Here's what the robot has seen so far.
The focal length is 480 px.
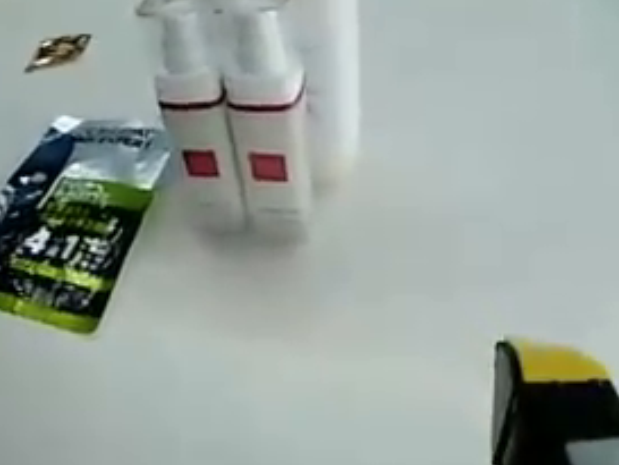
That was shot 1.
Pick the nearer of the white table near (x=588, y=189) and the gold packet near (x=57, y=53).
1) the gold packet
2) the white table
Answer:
2
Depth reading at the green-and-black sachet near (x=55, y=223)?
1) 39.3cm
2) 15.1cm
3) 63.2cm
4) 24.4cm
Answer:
4
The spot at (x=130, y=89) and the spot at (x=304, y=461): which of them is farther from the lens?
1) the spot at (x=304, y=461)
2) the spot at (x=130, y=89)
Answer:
2
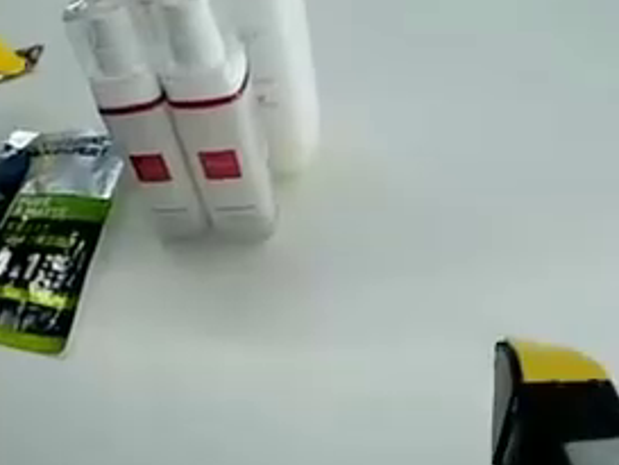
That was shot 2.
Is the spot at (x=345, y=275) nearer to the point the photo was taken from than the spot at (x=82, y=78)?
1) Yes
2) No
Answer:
1
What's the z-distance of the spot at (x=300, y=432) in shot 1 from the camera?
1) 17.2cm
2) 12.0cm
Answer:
1
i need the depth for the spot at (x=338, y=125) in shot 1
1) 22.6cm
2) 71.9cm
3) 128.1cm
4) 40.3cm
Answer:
1
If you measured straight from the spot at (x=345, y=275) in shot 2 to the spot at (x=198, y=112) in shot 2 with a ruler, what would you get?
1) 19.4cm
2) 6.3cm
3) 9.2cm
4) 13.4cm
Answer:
3
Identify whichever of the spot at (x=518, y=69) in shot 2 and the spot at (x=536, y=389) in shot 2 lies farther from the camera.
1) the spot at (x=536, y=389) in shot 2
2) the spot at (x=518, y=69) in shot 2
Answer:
2
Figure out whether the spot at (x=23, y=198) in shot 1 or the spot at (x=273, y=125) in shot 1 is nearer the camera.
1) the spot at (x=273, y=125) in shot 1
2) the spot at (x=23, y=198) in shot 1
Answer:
1
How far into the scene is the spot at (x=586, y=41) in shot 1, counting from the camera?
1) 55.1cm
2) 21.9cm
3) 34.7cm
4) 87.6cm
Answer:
3
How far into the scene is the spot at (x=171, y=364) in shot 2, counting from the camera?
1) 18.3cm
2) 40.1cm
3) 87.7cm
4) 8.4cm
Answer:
1
